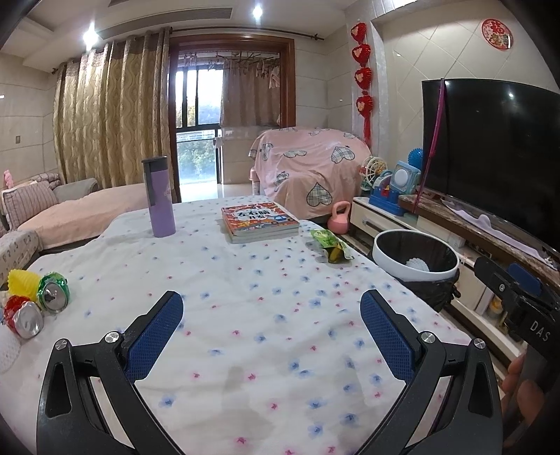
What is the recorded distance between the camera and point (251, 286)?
33.1 centimetres

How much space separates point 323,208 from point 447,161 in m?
0.986

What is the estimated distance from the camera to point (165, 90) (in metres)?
1.736

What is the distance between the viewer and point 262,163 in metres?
2.086

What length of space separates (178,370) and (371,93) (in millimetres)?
2008

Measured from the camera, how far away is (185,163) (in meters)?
3.442

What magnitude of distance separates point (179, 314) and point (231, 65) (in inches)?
137.37

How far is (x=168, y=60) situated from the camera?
161.7 cm

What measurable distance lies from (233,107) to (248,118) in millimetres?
320

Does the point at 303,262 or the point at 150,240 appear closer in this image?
the point at 303,262

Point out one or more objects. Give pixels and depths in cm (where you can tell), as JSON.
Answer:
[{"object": "dark lid", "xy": [155, 164], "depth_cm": 42.6}, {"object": "yellow ribbed foam sleeve", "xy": [21, 280]}, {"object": "crushed red drink can", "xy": [25, 317]}, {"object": "crushed green drink can", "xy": [53, 292]}]

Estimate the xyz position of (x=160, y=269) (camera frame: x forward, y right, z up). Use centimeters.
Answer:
(36.0, -20.1, -7.2)

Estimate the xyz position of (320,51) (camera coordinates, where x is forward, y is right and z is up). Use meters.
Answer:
(1.937, 0.630, 2.207)

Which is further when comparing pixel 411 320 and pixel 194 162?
pixel 194 162

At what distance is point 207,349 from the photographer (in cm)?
21.3

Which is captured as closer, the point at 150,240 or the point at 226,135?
the point at 150,240

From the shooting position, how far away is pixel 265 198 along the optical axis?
0.787m

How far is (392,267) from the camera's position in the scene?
0.335m
